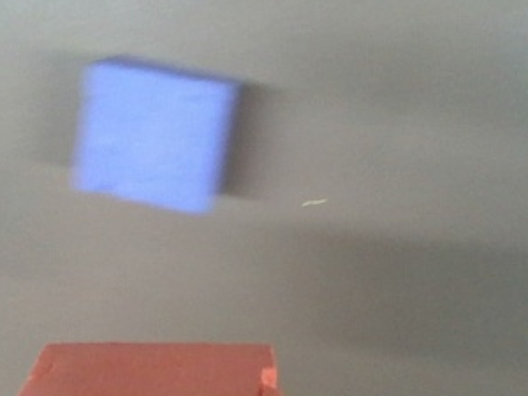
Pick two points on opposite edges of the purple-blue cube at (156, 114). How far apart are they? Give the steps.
Physical size ≈ 6.2 cm
Opposite edges: (138, 201), (166, 67)
Size in pixels = √((166 − 138)² + (201 − 67)²) = 137 px
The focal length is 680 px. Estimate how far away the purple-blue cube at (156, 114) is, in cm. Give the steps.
Distance from the camera = focal length × physical size / size in pixels = 680 × 6.2 / 137 = 30.8 cm
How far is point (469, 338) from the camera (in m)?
0.38
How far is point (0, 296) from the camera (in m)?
0.41
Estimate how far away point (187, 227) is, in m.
0.38
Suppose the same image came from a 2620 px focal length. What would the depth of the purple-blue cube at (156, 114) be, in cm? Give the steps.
Distance from the camera = focal length × physical size / size in pixels = 2620 × 6.2 / 137 = 118.6 cm
